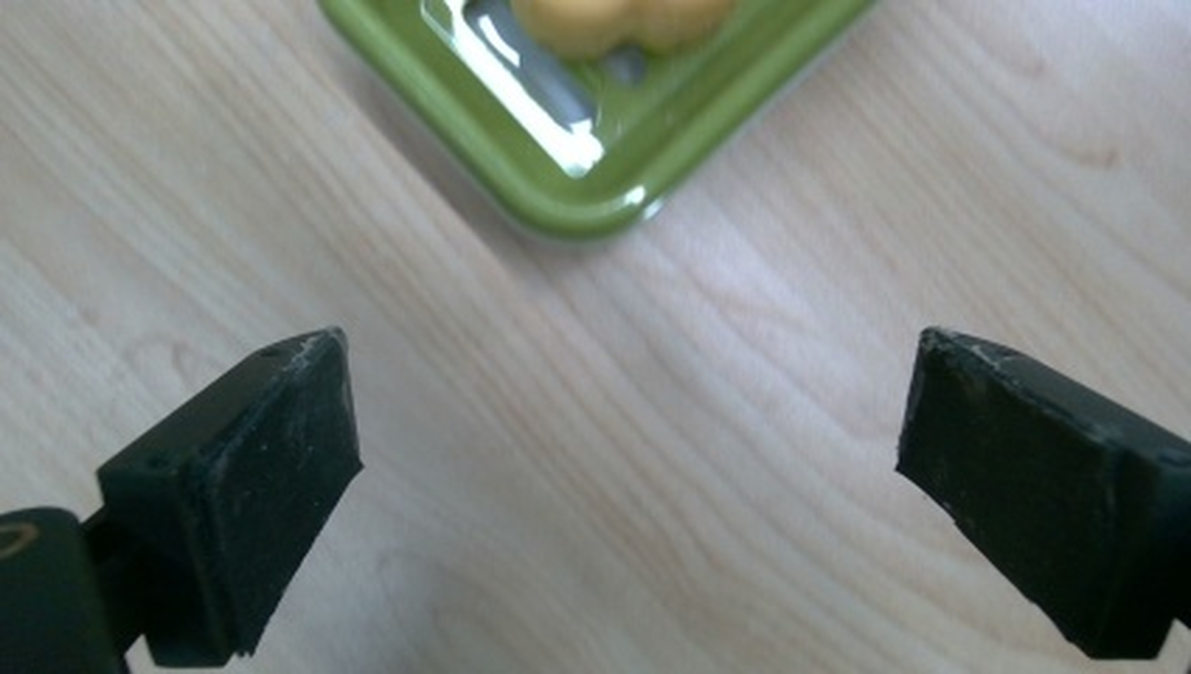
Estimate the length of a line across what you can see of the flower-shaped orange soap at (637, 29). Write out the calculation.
True size ≈ 4.3 cm
Endpoints: (526, 29), (712, 29)
Size in pixels = 712 − 526 = 186 px
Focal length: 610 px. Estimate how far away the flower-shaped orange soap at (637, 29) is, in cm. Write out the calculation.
Distance from the camera = focal length × true size / size in pixels = 610 × 4.3 / 186 = 14.1 cm
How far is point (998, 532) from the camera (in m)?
0.07
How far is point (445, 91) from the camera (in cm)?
11.8
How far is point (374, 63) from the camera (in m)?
0.12
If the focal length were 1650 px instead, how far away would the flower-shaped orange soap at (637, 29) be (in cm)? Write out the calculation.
Distance from the camera = focal length × true size / size in pixels = 1650 × 4.3 / 186 = 38.1 cm
